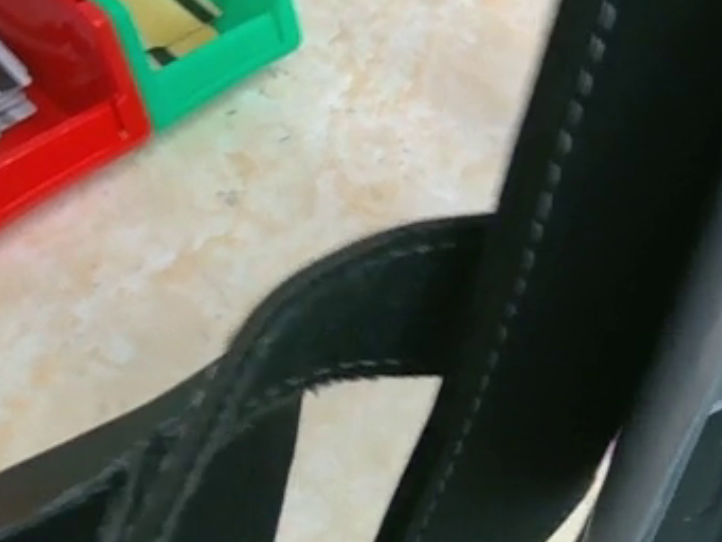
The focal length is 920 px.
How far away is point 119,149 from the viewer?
1.611ft

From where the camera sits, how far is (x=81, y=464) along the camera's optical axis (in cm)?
9.7

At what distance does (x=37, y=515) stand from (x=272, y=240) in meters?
0.448

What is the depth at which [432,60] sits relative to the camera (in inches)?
25.40

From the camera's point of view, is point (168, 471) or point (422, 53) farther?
point (422, 53)

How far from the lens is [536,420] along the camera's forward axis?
0.463 ft

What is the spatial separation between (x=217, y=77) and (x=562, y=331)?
1.407ft

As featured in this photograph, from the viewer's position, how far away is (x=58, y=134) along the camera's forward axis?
1.522 ft

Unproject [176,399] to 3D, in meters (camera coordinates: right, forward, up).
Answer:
(-0.021, 0.117, -0.015)

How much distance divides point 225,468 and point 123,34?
393mm

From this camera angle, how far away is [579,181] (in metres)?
0.119

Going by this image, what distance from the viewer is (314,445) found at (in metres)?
0.474

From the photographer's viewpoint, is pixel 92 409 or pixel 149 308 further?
pixel 149 308

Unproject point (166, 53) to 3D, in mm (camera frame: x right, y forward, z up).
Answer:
(-110, 554, 126)

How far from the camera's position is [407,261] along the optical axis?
0.433 feet

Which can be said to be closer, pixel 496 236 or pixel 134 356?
pixel 496 236

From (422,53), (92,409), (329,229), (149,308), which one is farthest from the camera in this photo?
(422,53)

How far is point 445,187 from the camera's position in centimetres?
58.9

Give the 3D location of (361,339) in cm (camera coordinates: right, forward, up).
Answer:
(0.0, 13.5, -1.0)

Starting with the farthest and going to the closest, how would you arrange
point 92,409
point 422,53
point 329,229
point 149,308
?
point 422,53
point 329,229
point 149,308
point 92,409

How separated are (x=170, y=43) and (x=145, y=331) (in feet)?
0.603

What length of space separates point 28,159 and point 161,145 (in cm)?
9.3

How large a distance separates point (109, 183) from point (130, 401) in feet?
0.406
